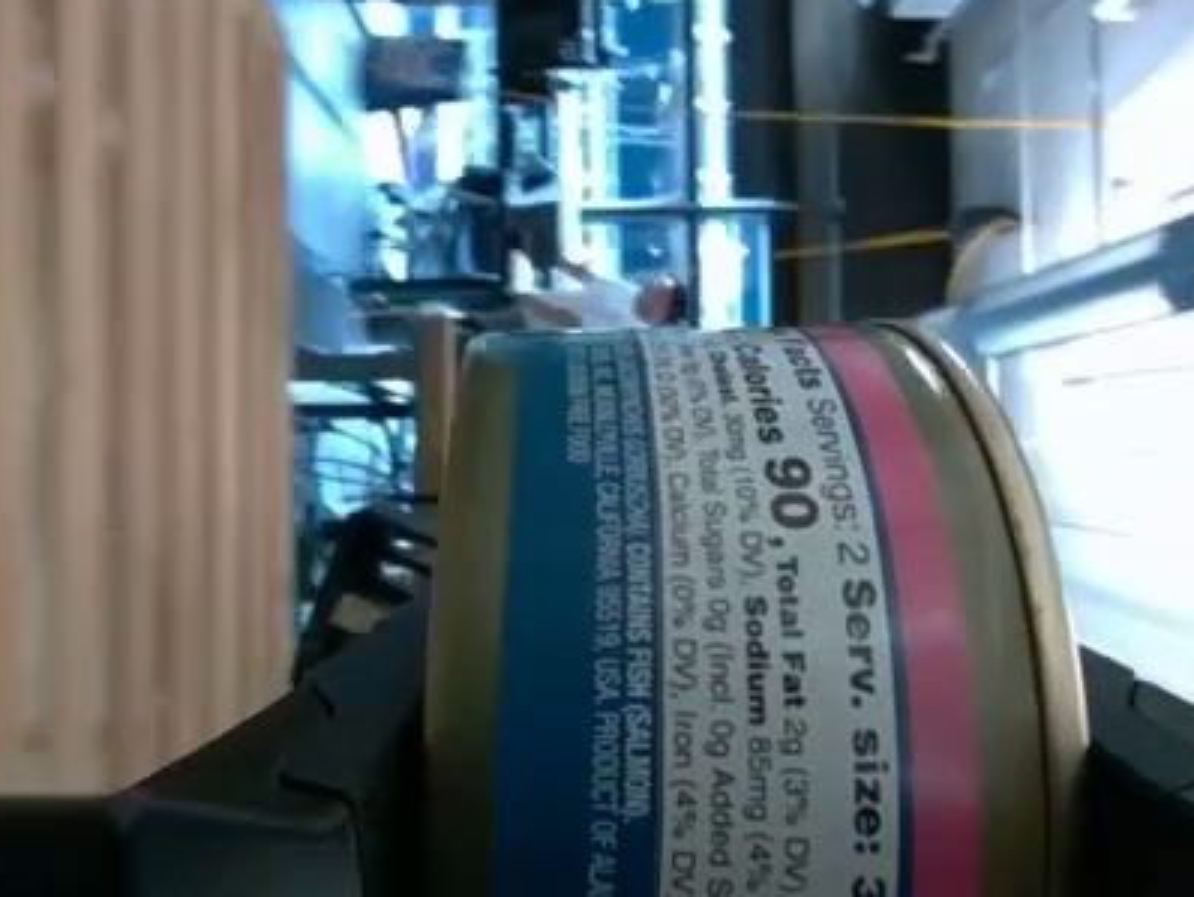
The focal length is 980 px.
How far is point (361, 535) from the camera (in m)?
0.271
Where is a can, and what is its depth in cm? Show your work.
Position in the image: (757, 724)
Endpoints: (430, 646), (1072, 646)
Apparent span = 1072 - 430 = 642 px
Physical span ≈ 4.4 cm
Depth = focal length · physical span / apparent span = 980 · 4.4 / 642 = 6.7 cm
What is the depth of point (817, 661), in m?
0.066
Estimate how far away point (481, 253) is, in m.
3.771
